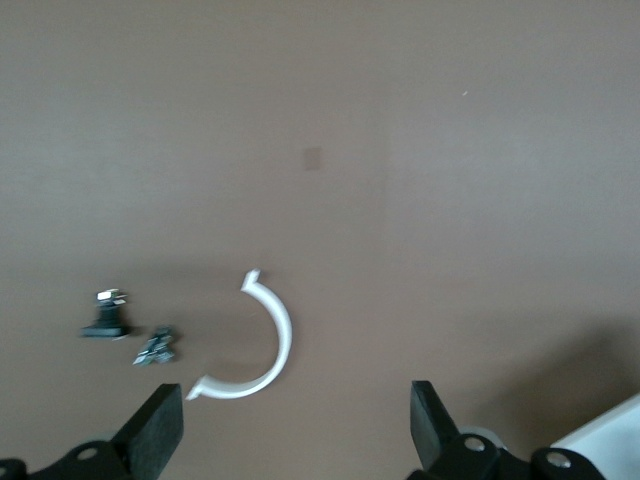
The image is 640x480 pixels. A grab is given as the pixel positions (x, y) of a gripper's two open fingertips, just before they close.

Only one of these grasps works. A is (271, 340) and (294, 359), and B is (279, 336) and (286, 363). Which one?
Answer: A

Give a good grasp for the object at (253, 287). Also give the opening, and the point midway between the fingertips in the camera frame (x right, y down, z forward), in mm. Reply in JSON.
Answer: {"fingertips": [[268, 356], [289, 367]], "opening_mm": 32, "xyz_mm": [-60, 162, 532]}

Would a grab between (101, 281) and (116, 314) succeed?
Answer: No

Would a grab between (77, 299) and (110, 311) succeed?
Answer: No

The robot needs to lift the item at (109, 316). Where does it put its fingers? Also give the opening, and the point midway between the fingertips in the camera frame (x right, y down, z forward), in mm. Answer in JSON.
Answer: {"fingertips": [[104, 283], [107, 341]], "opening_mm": 82, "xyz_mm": [-297, 93, 526]}

